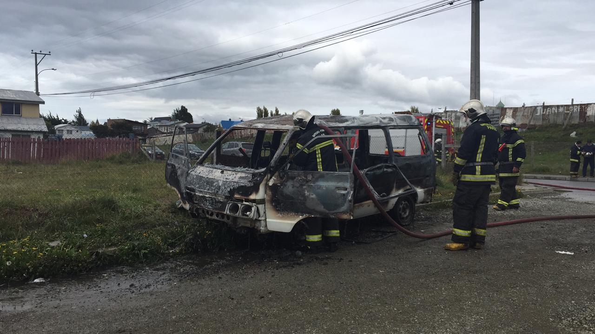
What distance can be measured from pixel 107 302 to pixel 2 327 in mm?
809

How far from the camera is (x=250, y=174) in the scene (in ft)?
16.9

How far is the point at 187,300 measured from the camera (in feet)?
13.2

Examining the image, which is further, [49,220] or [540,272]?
[49,220]

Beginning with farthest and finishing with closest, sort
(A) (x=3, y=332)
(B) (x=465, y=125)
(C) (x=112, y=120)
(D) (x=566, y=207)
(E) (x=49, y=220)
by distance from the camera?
1. (C) (x=112, y=120)
2. (B) (x=465, y=125)
3. (D) (x=566, y=207)
4. (E) (x=49, y=220)
5. (A) (x=3, y=332)

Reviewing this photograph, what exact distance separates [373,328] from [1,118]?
129 feet

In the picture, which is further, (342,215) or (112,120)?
(112,120)

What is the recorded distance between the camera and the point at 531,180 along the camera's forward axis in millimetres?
17359

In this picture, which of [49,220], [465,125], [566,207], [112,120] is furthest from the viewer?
[112,120]

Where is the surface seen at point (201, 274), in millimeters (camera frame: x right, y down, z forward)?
(-1032, 1151, 4797)

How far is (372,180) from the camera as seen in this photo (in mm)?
6371

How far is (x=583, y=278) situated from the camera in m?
4.62

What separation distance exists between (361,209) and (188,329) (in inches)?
131

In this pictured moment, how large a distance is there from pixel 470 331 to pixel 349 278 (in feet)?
4.79

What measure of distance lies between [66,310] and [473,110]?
5256 mm

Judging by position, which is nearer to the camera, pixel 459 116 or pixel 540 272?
pixel 540 272

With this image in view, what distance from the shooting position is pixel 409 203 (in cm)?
741

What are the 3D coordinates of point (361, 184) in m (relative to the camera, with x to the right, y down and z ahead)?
(0.87, 0.24, 6.07)

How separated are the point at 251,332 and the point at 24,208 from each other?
503 cm

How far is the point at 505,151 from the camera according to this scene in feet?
30.0

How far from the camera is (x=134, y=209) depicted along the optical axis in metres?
6.95

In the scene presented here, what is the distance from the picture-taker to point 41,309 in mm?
3871

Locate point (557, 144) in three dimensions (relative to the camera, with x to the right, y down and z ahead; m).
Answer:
(17.46, -1.52, 30.17)
